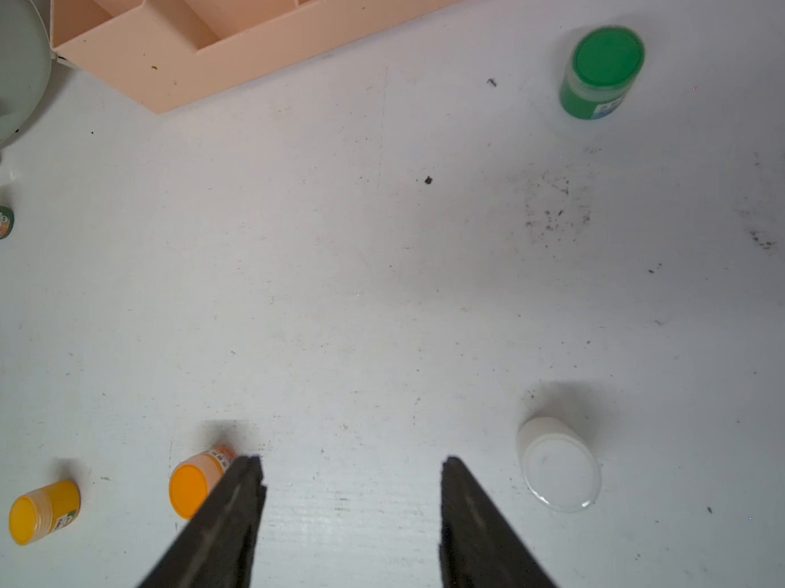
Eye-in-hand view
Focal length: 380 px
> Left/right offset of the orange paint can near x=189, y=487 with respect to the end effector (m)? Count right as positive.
-0.097
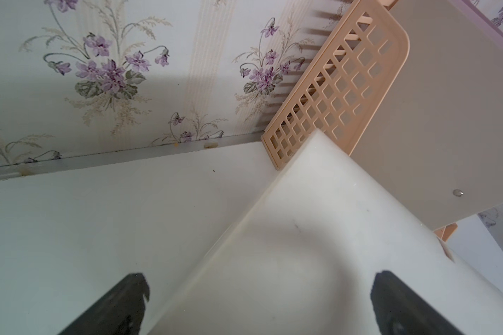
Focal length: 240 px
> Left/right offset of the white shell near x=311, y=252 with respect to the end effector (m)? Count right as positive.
+0.024
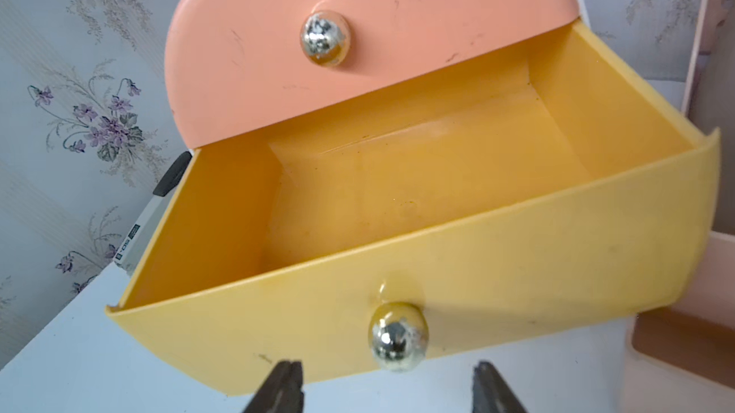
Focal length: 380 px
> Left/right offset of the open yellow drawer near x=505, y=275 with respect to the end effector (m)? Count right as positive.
+0.045
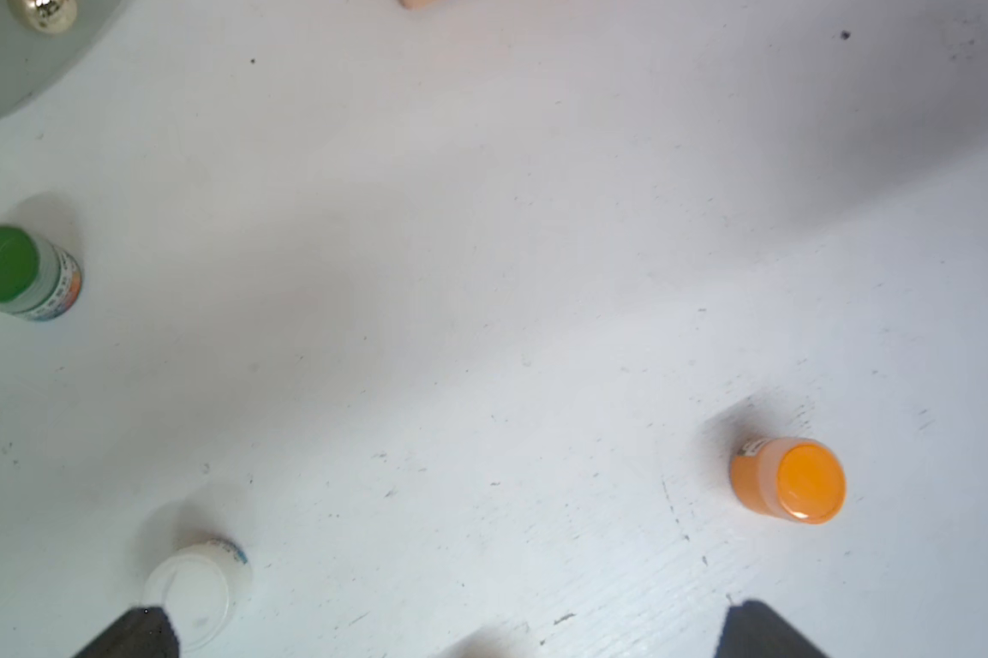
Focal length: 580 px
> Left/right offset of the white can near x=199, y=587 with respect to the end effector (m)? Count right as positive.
-0.096
